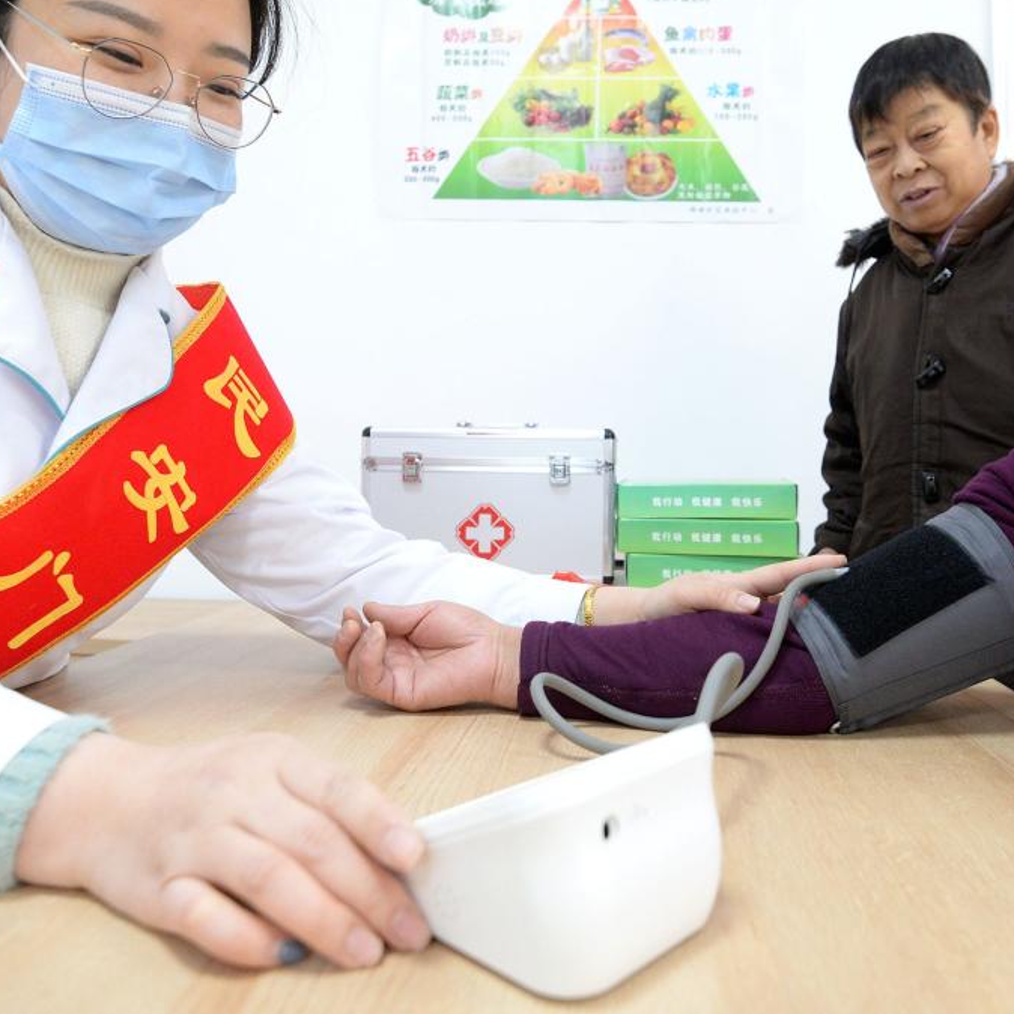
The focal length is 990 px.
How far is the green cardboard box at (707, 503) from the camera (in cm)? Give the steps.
Opposite edges: (616, 500), (798, 500)
True size ≈ 34.1 cm
Size in pixels = 798 - 616 = 182 px
Distance from the camera = focal length × true size / size in pixels = 990 × 34.1 / 182 = 185.5 cm
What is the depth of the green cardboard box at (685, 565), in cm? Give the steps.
Opposite edges: (622, 560), (781, 560)
True size ≈ 29.8 cm
Size in pixels = 781 - 622 = 159 px
Distance from the camera = focal length × true size / size in pixels = 990 × 29.8 / 159 = 185.5 cm
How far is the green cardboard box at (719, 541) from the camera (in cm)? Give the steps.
Opposite edges: (616, 537), (799, 540)
True size ≈ 34.3 cm
Size in pixels = √((799 - 616)² + (540 - 537)²) = 183 px
Distance from the camera = focal length × true size / size in pixels = 990 × 34.3 / 183 = 185.6 cm
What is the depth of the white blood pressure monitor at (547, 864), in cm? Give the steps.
Opposite edges: (432, 934), (722, 830)
True size ≈ 12.1 cm
Size in pixels = √((722 - 432)² + (934 - 830)²) = 308 px
Distance from the camera = focal length × true size / size in pixels = 990 × 12.1 / 308 = 38.9 cm
